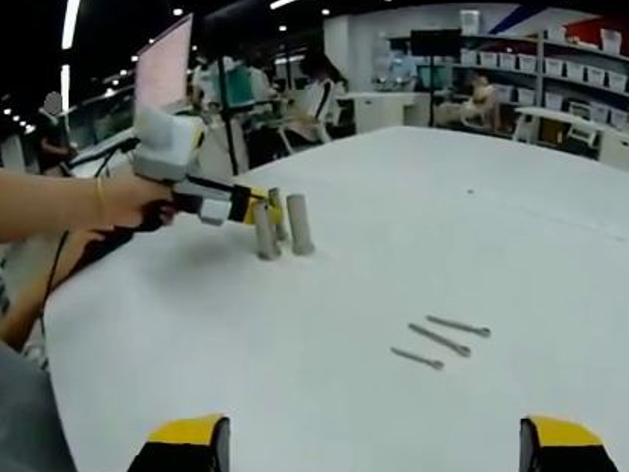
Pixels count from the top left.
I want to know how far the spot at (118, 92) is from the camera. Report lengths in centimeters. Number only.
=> 458.8
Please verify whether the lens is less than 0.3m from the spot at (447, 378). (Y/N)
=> Y.
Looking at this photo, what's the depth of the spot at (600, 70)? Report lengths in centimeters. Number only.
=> 279.9
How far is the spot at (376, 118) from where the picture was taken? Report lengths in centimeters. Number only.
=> 341.7
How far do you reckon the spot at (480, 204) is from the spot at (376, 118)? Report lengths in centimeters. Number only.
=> 328.5
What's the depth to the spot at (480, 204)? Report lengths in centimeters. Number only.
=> 42.4
